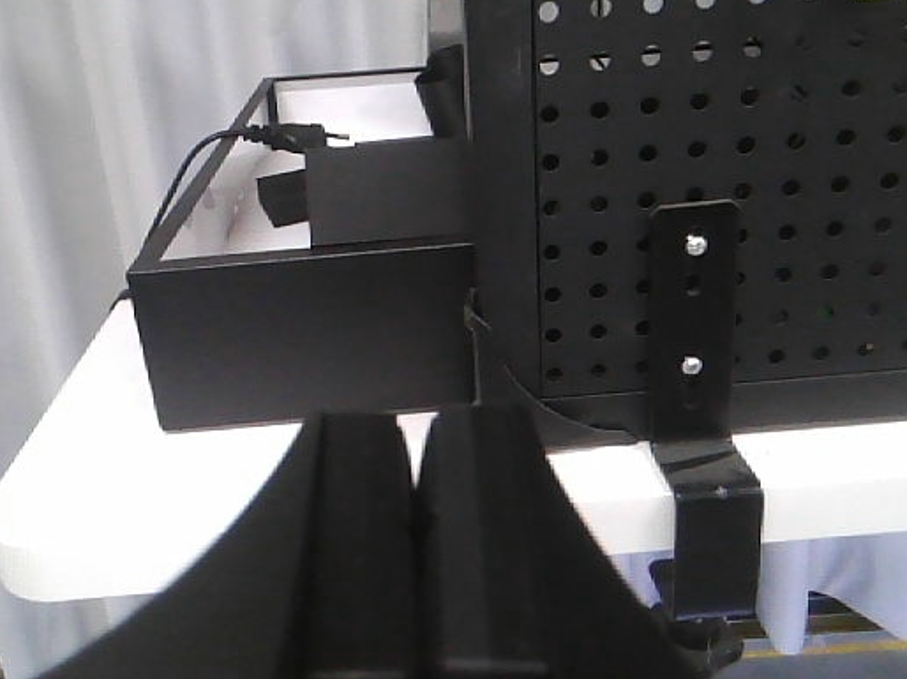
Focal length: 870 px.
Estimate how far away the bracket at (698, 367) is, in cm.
30.8
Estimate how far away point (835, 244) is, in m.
0.292
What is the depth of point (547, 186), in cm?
28.2
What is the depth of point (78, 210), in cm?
104.6
